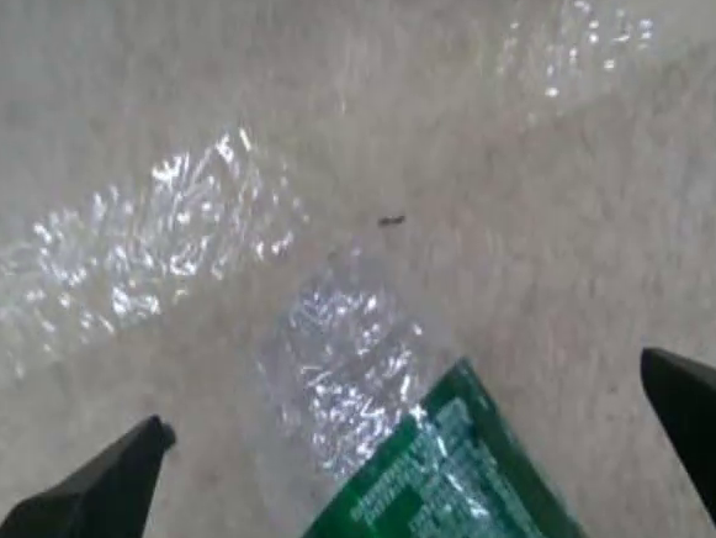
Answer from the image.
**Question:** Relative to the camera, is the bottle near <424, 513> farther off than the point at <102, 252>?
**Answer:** No.

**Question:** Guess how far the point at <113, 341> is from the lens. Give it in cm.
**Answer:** 19.5cm.

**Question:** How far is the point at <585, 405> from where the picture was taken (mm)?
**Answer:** 188mm.

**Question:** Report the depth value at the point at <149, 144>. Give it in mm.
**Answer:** 217mm.

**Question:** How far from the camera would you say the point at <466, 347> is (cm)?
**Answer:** 19.4cm.

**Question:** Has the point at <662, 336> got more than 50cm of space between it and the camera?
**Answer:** No.

